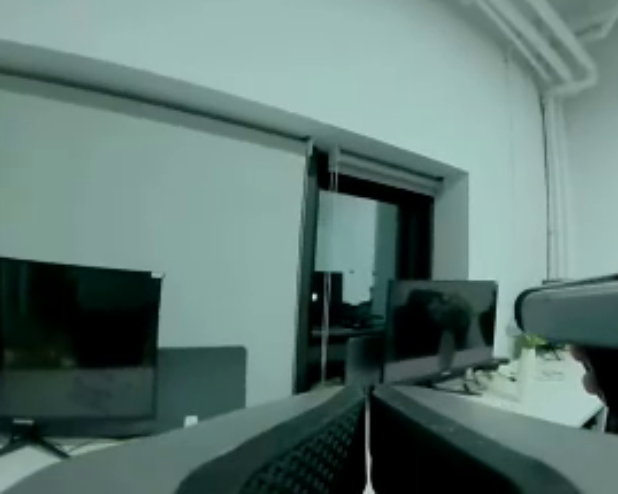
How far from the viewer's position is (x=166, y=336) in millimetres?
1169

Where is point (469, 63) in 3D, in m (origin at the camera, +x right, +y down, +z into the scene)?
(0.993, -1.170, 1.855)

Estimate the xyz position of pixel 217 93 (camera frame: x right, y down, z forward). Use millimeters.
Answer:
(-324, -518, 1115)

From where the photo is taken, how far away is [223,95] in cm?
113.5

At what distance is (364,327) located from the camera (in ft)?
5.90

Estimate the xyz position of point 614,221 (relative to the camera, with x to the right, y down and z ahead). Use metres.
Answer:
(2.379, -0.166, 2.082)

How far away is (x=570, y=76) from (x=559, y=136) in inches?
20.46

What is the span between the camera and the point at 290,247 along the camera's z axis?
1419 mm

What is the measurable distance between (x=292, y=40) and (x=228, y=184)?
631mm

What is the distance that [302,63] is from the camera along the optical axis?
4.165 feet

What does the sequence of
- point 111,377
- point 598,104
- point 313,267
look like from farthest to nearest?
1. point 598,104
2. point 313,267
3. point 111,377

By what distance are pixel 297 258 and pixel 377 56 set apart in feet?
3.32

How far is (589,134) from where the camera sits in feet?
7.35

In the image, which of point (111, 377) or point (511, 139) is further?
point (511, 139)

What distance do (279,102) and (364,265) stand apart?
1.03 m

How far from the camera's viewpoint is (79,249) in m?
1.04

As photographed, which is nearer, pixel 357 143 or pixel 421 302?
pixel 421 302

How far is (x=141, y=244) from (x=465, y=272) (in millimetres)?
1557

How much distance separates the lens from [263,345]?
53.31 inches

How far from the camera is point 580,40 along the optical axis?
203.3 centimetres

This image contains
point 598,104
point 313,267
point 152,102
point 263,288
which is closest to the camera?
point 152,102

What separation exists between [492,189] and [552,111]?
1286 mm
